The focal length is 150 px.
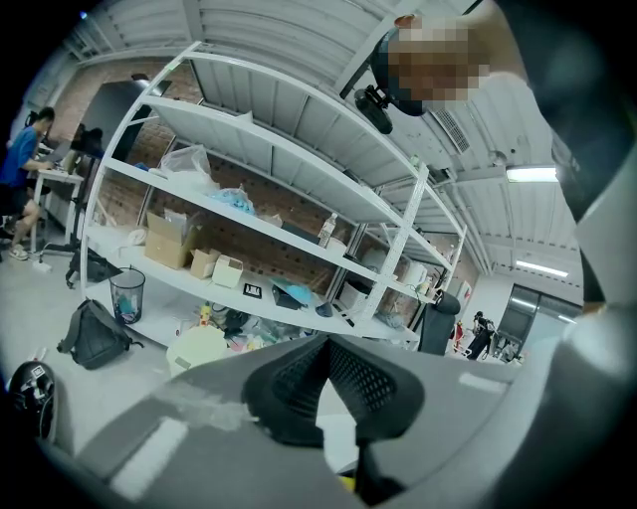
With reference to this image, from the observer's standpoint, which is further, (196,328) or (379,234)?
(379,234)

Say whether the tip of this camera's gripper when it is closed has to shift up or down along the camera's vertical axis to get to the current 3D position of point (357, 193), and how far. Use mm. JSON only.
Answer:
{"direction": "up", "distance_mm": 406}

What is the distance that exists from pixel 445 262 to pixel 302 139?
5.705 ft

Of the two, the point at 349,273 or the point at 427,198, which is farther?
the point at 349,273

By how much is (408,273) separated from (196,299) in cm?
187.6

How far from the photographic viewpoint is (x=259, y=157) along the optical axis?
0.855 meters

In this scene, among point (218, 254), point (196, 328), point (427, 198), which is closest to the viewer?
point (196, 328)

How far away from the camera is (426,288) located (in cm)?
127.4

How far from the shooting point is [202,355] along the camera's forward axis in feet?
1.530

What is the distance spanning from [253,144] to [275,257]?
89.2cm

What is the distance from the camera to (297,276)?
1398 millimetres

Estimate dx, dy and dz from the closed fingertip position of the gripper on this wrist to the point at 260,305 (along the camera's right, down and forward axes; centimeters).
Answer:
(-34.1, 20.9, 64.8)

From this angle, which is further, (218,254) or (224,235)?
(224,235)

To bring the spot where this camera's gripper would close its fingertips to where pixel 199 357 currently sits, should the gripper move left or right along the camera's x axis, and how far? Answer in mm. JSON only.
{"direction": "left", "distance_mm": 513}

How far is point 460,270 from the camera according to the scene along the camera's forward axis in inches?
102.27

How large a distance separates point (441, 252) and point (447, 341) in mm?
1692

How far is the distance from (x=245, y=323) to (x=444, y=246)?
9.918 ft

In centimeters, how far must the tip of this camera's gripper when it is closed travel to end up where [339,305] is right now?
135.4

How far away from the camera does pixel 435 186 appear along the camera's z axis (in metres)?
1.557

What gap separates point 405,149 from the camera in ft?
4.504

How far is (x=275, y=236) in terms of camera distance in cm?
68.8

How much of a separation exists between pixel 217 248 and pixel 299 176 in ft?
2.926

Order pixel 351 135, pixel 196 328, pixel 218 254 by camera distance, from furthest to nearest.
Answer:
pixel 351 135 > pixel 218 254 > pixel 196 328

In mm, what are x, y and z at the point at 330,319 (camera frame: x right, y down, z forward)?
(61, 421, 966)

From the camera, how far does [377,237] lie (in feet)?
5.084

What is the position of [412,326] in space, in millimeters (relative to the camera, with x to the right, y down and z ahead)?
(1459, 1121, 2084)

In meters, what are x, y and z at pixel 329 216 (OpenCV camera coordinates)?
(0.076, -0.391, 1.397)
